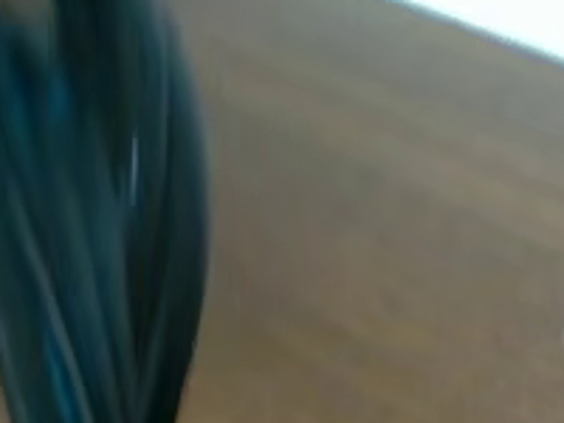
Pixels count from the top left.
Question: What is the distance between the surface at (353, 159) and the surface at (204, 390), measured point to point?
Answer: 0.181 meters

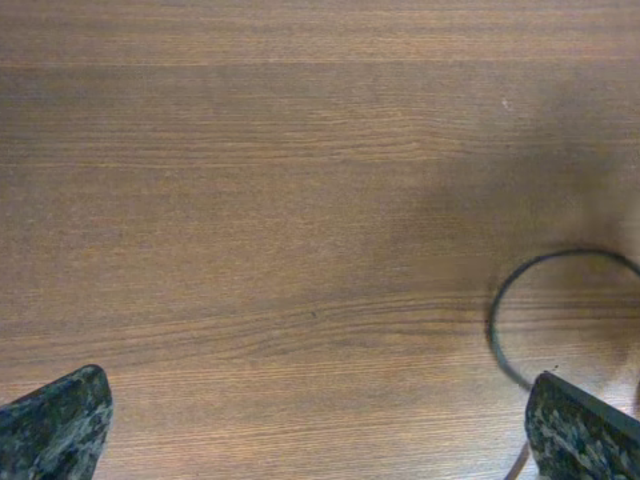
Question: What is the distance between the surface at (439, 256) and the surface at (223, 435), measured point to point?
Answer: 0.238 meters

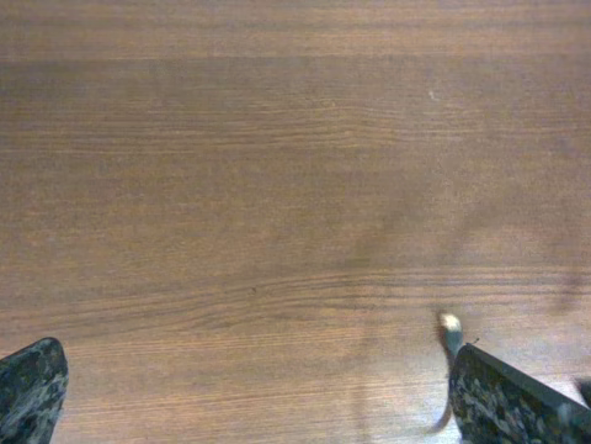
Question: What is the distance between the surface at (3, 73) and the surface at (253, 160), measured point to point?
Answer: 0.266 meters

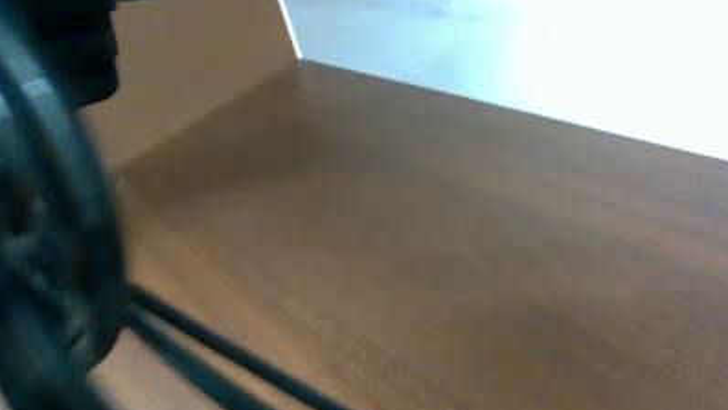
Question: What is the distance between the surface at (168, 276) and the surface at (379, 361), measured point to point?
Answer: 0.317 meters

